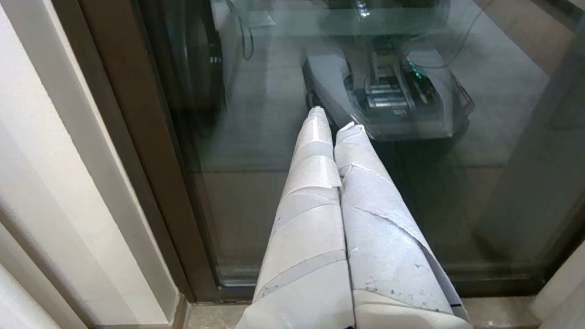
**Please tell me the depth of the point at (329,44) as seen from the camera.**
0.583 m

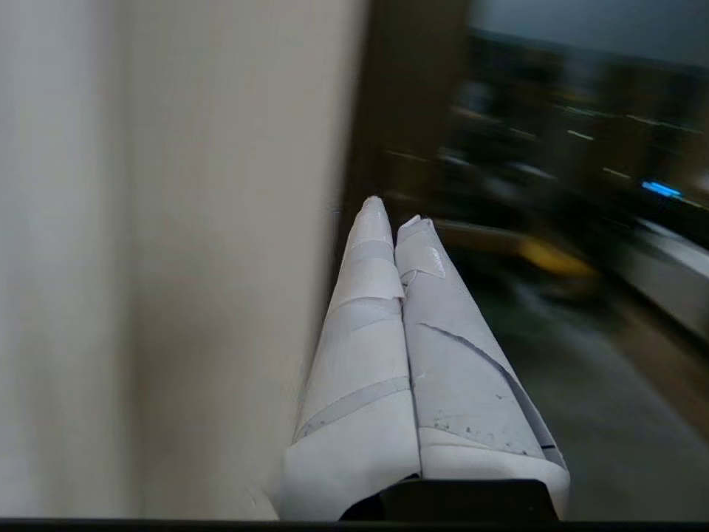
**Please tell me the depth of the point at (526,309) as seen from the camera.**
2.612 m

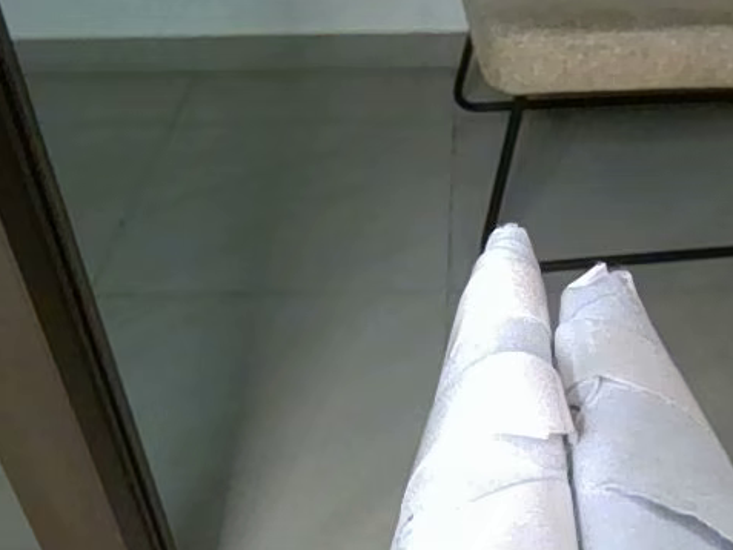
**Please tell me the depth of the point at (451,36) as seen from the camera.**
2.309 m

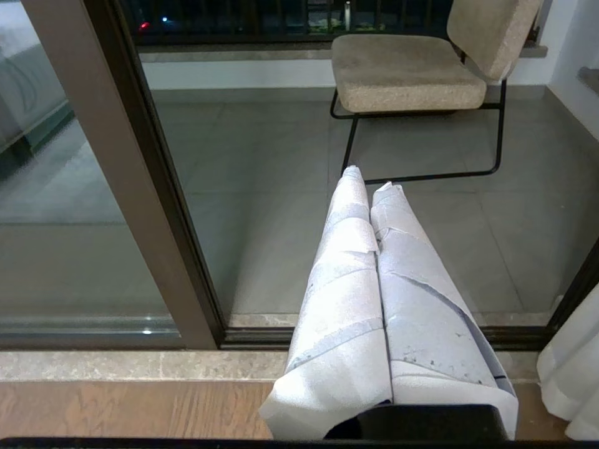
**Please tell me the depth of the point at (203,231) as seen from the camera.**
1.521 m

